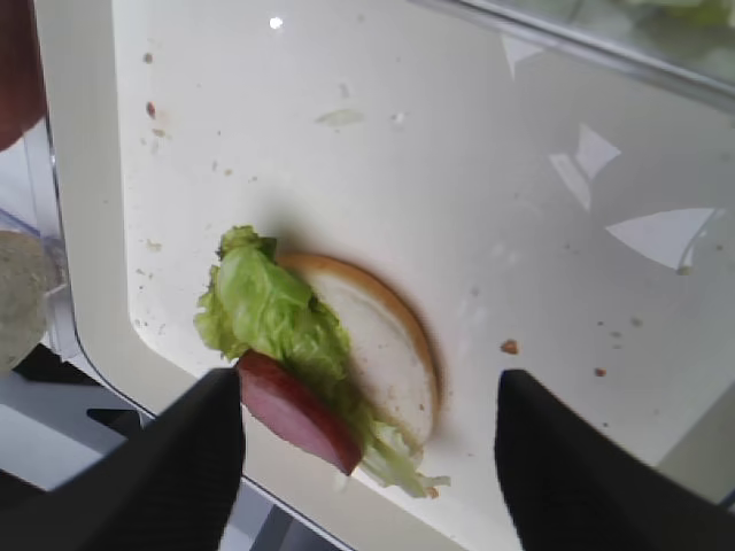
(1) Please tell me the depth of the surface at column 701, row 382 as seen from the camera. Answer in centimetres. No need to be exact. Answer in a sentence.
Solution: The z-distance from the camera to the surface at column 701, row 382 is 16 centimetres.
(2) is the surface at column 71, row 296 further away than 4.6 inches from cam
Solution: yes
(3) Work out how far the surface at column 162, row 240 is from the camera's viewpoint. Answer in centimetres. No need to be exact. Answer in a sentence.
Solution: Along the camera's viewing axis, the surface at column 162, row 240 is 25 centimetres out.
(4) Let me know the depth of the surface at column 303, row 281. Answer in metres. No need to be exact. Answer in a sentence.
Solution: From the lens, the surface at column 303, row 281 is about 0.19 metres away.
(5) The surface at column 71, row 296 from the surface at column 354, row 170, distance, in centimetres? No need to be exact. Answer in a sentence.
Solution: Measured in 3D, the distance from the surface at column 71, row 296 to the surface at column 354, row 170 is 16 centimetres.
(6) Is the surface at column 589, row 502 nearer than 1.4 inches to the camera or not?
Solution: no
